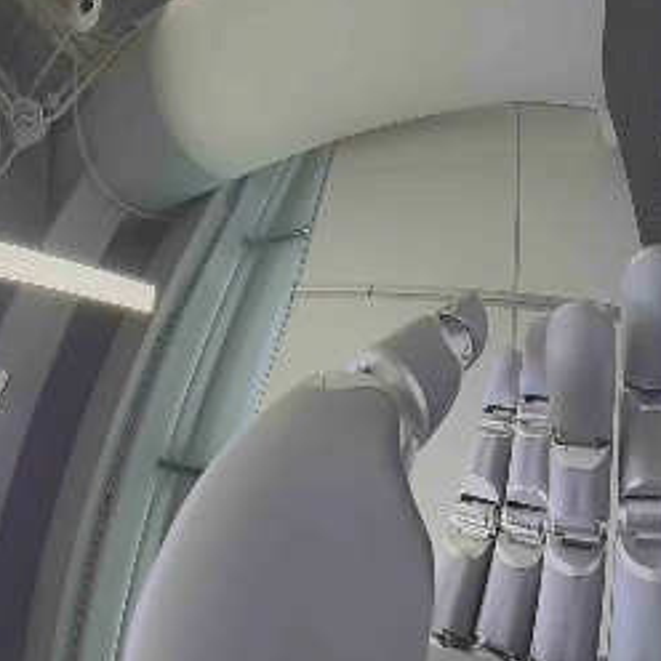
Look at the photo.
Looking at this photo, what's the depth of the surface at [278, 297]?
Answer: The camera is 1.99 meters from the surface at [278, 297].
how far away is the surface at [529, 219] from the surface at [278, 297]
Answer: ~1.29 meters
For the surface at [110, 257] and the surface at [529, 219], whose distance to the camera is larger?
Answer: The surface at [110, 257] is the farther one.
